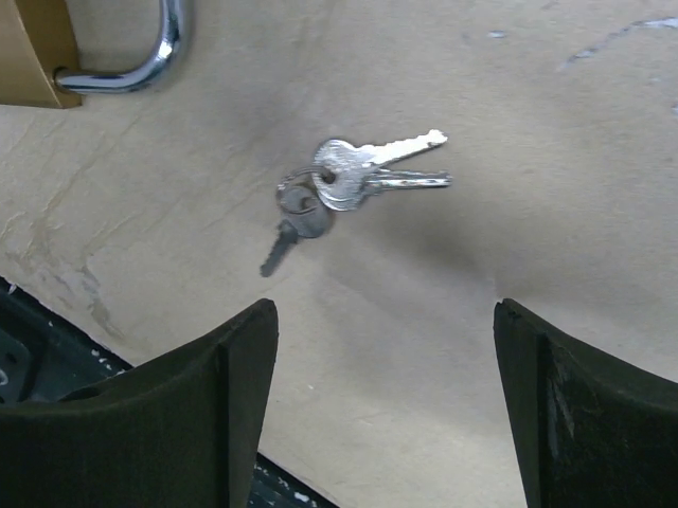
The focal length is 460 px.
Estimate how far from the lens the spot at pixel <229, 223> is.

17.8 cm.

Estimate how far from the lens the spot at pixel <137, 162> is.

17.9 cm.

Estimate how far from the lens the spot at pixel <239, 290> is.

19.1 cm.

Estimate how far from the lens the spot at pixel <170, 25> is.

14.7 cm.

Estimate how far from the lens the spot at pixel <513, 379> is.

12.2 cm.

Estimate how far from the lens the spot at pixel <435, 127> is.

13.5 cm.

